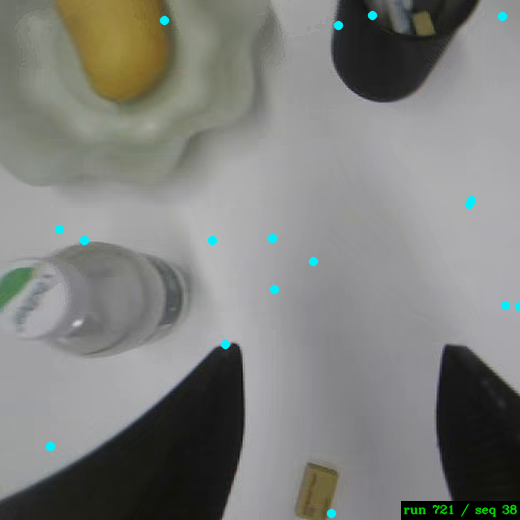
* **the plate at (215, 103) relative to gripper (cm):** 7.9 left, 3.4 up, 25.9 forward
